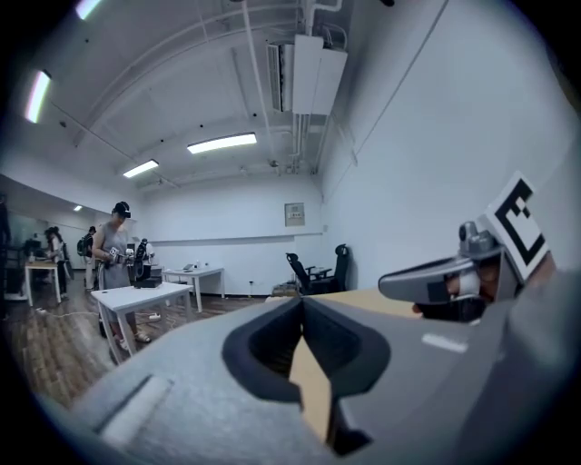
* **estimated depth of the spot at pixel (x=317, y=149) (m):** 2.51
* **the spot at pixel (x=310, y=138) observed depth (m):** 2.25
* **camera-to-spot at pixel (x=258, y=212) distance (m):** 3.01
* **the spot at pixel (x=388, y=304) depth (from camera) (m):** 0.63
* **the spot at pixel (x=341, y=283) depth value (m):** 1.59
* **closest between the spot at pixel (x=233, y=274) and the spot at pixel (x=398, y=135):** spot at pixel (x=398, y=135)
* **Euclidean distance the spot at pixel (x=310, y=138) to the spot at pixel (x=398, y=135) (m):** 1.92
